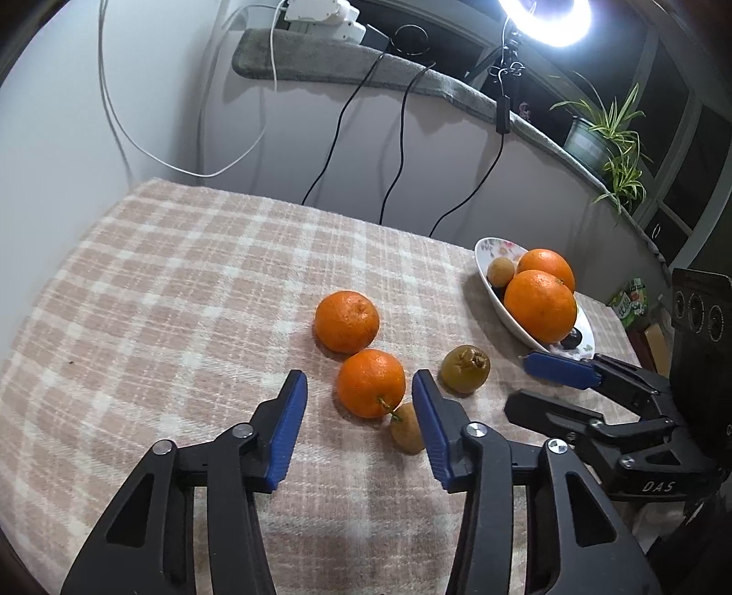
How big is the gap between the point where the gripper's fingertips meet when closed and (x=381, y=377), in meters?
0.012

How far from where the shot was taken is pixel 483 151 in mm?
390

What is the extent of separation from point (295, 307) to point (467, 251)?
0.232 m

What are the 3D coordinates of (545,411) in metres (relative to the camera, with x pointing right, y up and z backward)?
(0.090, -0.052, -0.107)

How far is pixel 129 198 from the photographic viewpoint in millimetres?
203

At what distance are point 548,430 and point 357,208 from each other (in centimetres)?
44.8

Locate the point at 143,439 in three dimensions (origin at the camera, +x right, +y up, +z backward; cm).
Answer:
(-10.6, -6.6, -9.5)

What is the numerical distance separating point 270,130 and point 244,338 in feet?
1.180

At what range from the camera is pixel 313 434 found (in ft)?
0.437

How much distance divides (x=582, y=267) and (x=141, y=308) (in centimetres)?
86.6

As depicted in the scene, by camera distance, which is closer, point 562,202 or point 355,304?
point 355,304

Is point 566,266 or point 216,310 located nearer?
point 216,310

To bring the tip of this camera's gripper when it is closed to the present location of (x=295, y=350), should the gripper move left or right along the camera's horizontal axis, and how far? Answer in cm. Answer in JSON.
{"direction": "left", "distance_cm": 3.9}

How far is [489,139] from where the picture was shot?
0.372m

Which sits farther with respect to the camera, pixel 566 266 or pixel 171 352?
pixel 566 266

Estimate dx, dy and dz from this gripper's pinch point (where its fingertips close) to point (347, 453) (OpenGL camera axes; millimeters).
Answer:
(-7, -43, -1)

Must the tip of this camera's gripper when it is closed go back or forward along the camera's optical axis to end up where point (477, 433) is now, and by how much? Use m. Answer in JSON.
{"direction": "back", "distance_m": 0.058}

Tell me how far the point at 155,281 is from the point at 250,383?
106 mm

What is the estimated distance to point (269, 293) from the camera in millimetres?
188

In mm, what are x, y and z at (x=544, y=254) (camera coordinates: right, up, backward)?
(198, 53, -252)

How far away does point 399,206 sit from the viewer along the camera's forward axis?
1.551 feet

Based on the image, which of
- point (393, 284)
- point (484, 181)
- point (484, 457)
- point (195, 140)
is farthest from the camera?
point (484, 181)

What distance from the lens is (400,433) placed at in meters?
0.135

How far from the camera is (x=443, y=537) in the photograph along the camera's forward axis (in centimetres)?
10.7

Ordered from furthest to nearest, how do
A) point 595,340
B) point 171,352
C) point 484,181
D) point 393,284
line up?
point 484,181 → point 595,340 → point 393,284 → point 171,352

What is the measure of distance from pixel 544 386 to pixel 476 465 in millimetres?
204

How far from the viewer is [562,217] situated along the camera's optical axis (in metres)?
0.474
